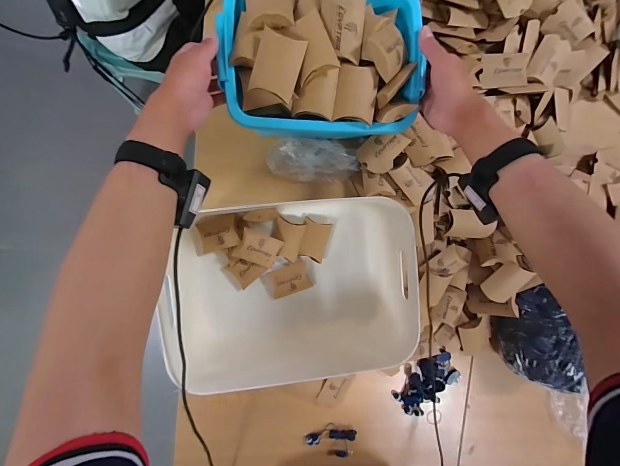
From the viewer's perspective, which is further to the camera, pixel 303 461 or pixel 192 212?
pixel 303 461

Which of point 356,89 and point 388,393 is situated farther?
point 388,393

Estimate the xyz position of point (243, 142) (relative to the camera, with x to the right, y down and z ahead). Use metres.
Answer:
(-0.119, -0.161, 0.523)

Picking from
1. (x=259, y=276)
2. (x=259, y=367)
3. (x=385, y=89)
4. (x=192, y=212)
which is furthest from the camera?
(x=259, y=276)

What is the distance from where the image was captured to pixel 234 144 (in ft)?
1.701

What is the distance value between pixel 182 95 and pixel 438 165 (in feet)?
1.426

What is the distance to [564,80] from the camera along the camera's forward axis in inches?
22.88

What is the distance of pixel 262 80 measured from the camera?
1.201ft

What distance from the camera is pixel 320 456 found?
62.3 cm

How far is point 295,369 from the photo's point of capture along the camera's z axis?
0.515 metres

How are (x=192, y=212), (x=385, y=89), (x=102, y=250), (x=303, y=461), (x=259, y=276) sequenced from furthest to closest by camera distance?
1. (x=303, y=461)
2. (x=259, y=276)
3. (x=385, y=89)
4. (x=192, y=212)
5. (x=102, y=250)

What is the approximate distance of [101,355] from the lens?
0.208 meters

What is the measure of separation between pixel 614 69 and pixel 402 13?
500 mm

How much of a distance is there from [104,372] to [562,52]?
32.48 inches

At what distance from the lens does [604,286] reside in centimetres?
24.5

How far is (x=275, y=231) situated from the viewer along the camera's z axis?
555 mm

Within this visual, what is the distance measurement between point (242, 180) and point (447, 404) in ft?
2.205

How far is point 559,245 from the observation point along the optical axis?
0.887ft

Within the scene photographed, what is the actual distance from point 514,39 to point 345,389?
74.1 cm

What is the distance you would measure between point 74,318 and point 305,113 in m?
0.337

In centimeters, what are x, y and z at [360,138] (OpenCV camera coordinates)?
(9.8, -18.2, 57.0)

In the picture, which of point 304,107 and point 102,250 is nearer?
point 102,250

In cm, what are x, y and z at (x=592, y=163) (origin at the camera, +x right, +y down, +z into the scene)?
(59.3, -14.7, 61.9)
